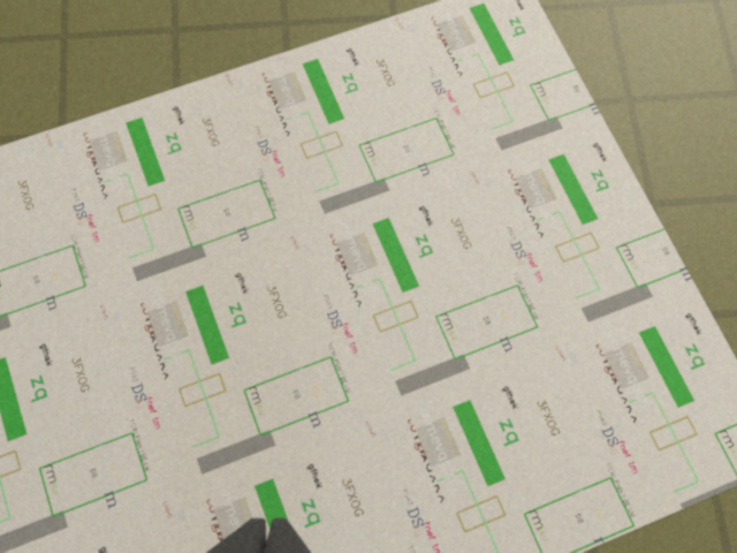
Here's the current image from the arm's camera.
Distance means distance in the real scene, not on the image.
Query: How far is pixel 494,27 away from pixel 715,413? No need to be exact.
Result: Around 7 inches.
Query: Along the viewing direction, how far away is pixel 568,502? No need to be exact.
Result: Around 11 inches.
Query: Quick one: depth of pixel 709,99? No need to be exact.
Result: Around 13 inches.
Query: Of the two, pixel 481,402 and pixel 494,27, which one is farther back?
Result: Pixel 494,27.
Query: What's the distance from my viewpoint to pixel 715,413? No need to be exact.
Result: Around 11 inches.
